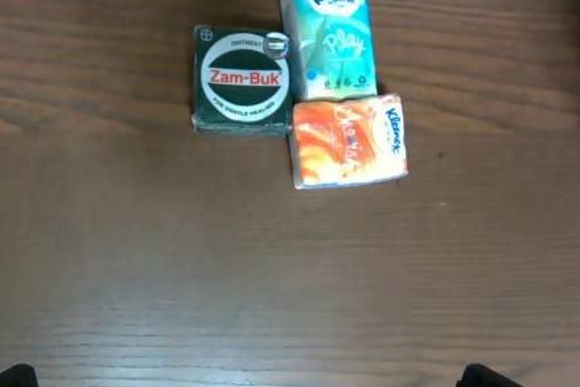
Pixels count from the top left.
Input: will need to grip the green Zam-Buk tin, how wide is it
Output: about 5.9 cm
